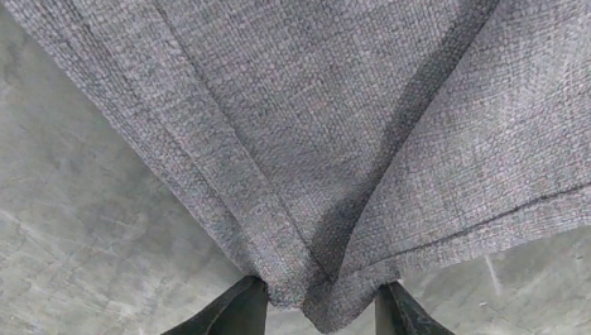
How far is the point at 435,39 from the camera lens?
0.363ft

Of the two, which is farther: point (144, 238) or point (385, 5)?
point (144, 238)

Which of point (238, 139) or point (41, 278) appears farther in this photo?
point (41, 278)

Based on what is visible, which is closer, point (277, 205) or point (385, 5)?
point (385, 5)

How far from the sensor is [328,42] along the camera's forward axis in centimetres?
10.8

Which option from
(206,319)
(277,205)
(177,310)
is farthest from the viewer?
(177,310)

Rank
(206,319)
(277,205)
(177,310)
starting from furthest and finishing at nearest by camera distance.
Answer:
(177,310) → (277,205) → (206,319)

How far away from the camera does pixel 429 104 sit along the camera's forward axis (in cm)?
11.9

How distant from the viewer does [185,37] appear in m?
0.104

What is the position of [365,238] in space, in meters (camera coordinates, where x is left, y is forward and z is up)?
(-0.018, 0.133, -0.018)

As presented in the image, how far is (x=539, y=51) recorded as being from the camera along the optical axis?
0.107 meters

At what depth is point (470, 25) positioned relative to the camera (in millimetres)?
109

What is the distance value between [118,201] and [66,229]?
15 mm

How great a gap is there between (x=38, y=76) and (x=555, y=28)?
0.324 ft

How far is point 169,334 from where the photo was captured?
0.323 feet

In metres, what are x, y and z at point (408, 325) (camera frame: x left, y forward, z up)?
(-0.021, 0.098, -0.029)

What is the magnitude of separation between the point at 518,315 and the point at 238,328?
11.3cm

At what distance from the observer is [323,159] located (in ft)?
0.406

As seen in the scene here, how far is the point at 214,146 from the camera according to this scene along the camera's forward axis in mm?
118

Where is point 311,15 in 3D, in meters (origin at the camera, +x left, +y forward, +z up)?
(-0.003, 0.104, 0.028)

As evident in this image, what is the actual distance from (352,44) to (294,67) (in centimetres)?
1.2

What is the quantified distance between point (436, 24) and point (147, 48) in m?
0.055

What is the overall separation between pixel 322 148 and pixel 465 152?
0.104 feet
